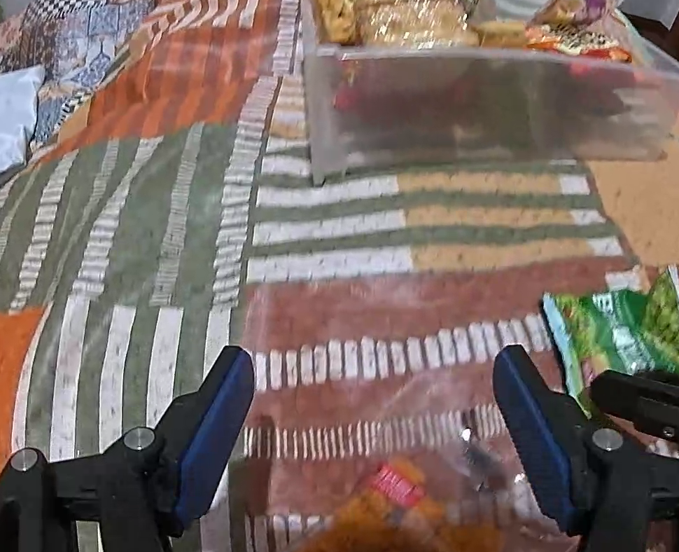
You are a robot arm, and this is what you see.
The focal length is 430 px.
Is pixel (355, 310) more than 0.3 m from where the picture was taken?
no
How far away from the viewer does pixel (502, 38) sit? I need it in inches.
about 7.7 in
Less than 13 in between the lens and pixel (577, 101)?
yes
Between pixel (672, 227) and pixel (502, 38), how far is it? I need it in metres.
about 0.158 m
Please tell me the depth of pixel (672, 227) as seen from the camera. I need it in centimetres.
about 20.9 cm
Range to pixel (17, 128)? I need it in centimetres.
about 45.7 cm
